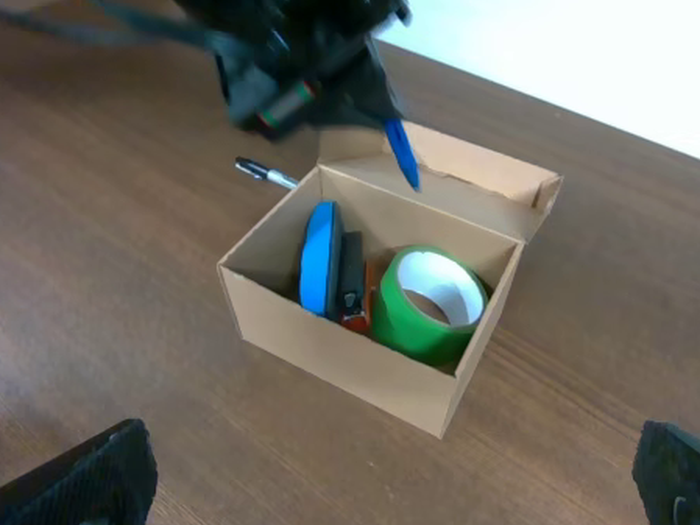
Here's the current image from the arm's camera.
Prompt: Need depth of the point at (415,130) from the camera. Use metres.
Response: The camera is 0.539 m from the point at (415,130).

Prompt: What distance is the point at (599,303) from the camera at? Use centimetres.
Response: It's about 46.6 cm away.

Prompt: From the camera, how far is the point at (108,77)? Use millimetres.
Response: Close to 747 mm.

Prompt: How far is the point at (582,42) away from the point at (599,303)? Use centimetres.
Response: About 36.1 cm, straight-line.

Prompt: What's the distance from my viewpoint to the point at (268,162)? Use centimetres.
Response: Maybe 61.4 cm.

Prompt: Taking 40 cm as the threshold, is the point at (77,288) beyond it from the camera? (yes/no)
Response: Yes

